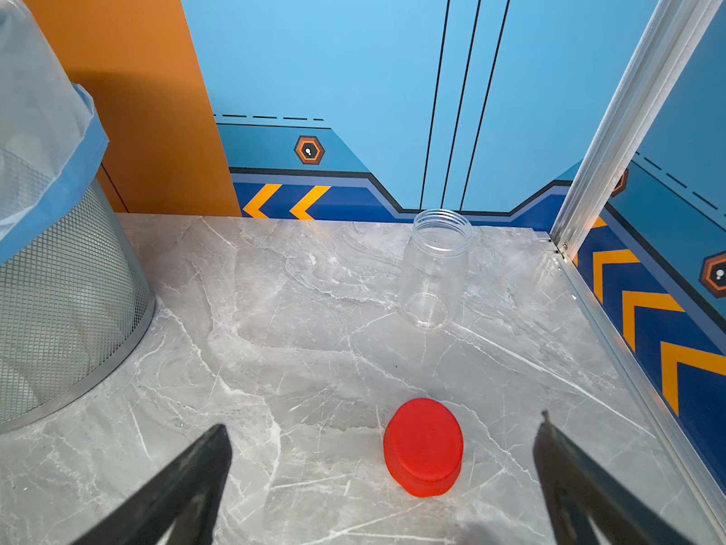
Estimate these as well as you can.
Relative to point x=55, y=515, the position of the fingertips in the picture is higher.
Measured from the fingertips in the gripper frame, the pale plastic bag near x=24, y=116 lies 249mm left, 80mm up and 166mm forward.
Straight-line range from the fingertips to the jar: 227mm.
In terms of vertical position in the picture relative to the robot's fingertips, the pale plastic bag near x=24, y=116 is further up.
